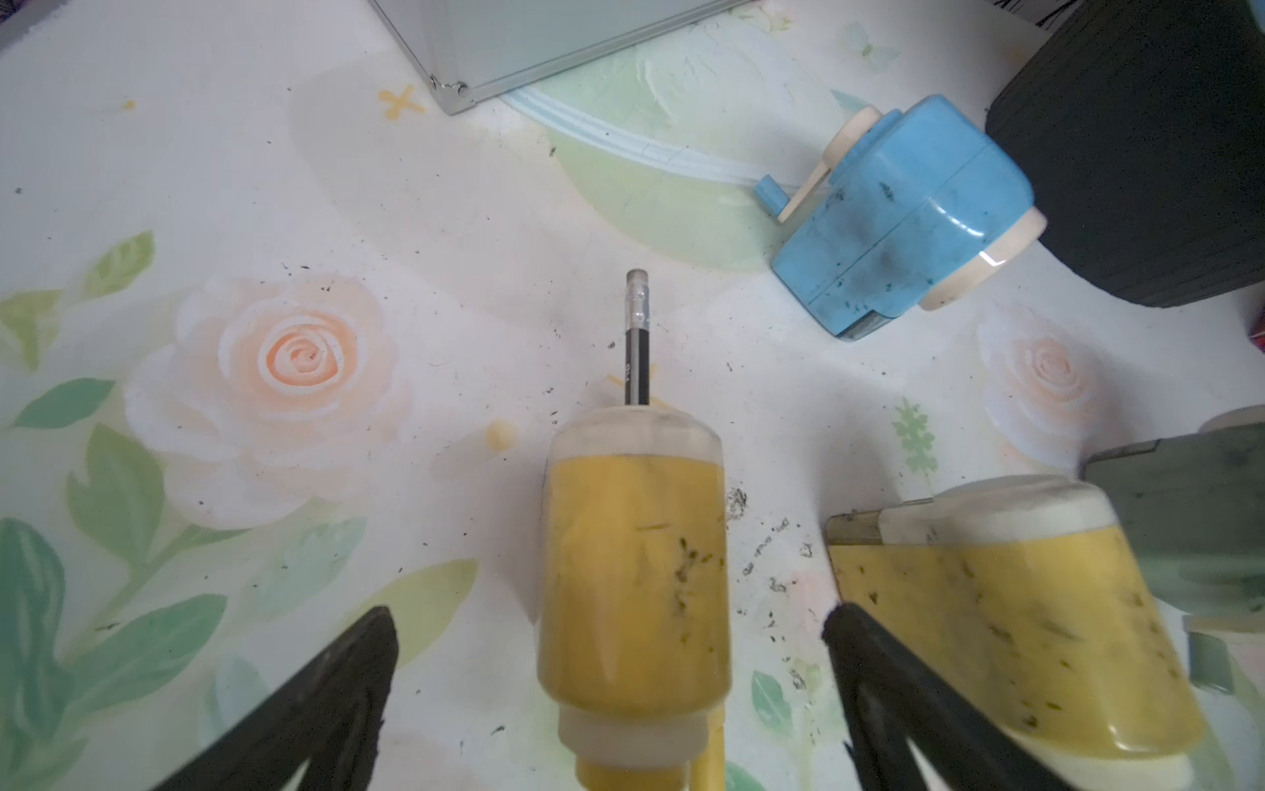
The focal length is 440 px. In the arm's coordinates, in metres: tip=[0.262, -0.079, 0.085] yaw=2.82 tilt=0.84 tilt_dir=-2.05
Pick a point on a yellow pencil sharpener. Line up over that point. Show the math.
Yellow pencil sharpener: at (633, 582)
Spot straight below the gripper: (619, 634)
Offset right in the picture ≈ 0.002 m
Offset up in the picture ≈ 0.010 m
Picture right, in the arm's axes = (cos(yaw), sin(yaw)) = (cos(2.82), sin(2.82)) = (-0.949, 0.316)
Picture up, in the arm's axes = (-sin(yaw), cos(yaw)) = (-0.316, -0.949)
Move = offset right × picture right + offset up × picture up = 0.002 × (-0.949, 0.316) + 0.010 × (-0.316, -0.949) = (-0.005, -0.009) m
Goal = tip + move = (0.262, -0.079) + (-0.005, -0.009) = (0.257, -0.088) m
Length of the move = √((-0.005)² + (-0.009)²) = 0.010 m
Lined up before moving (within 0.02 m)? 0.010 < 0.02, so yes
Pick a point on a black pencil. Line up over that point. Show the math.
Black pencil: at (637, 342)
Spot straight below the gripper: (619, 634)
Offset right in the picture ≈ 0.009 m
Offset up in the picture ≈ 0.072 m
Picture right, in the arm's axes = (cos(yaw), sin(yaw)) = (cos(2.82), sin(2.82)) = (-0.949, 0.316)
Picture up, in the arm's axes = (-sin(yaw), cos(yaw)) = (-0.316, -0.949)
Move = offset right × picture right + offset up × picture up = 0.009 × (-0.949, 0.316) + 0.072 × (-0.316, -0.949) = (-0.031, -0.065) m
Goal = tip + move = (0.262, -0.079) + (-0.031, -0.065) = (0.231, -0.144) m
Length of the move = √((-0.031)² + (-0.065)²) = 0.072 m
Lined up before moving (within 0.02 m)? 0.072 ≥ 0.02, so no
